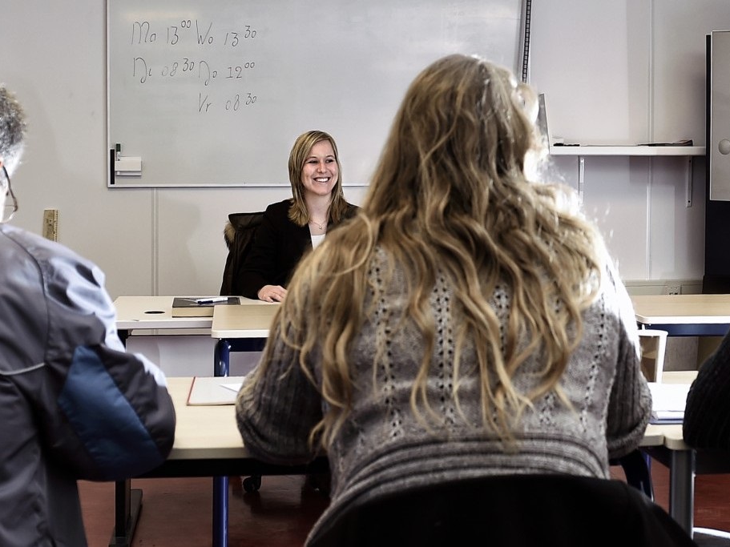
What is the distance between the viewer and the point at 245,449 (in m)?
1.66

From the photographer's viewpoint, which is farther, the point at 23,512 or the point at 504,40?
the point at 504,40

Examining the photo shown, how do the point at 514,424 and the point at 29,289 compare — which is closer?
the point at 514,424

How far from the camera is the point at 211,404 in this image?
203cm

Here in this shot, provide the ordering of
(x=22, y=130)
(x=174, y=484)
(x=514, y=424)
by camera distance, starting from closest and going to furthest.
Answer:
(x=514, y=424)
(x=22, y=130)
(x=174, y=484)

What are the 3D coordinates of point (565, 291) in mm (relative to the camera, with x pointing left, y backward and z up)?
(-241, -1256, -22)

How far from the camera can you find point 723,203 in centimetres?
532

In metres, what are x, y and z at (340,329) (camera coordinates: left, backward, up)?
(0.03, -1.26, -0.07)

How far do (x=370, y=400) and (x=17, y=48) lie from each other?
429cm

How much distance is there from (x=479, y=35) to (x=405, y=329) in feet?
13.9

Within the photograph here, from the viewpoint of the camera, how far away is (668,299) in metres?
4.08

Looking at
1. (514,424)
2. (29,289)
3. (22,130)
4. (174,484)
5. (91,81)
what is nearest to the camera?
(514,424)

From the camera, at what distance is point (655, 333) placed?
9.05ft

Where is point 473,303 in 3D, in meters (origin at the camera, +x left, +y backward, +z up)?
(-0.12, -1.21, -0.03)

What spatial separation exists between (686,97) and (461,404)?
461 cm

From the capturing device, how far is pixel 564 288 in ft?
4.13

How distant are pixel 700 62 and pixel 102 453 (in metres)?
4.63

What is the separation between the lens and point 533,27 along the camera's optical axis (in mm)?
5288

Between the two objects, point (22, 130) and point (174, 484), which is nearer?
point (22, 130)

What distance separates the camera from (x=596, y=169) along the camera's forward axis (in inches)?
213

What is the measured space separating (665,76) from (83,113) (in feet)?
9.59

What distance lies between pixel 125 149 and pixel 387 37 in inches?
54.5

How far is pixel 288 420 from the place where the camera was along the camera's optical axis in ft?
4.78
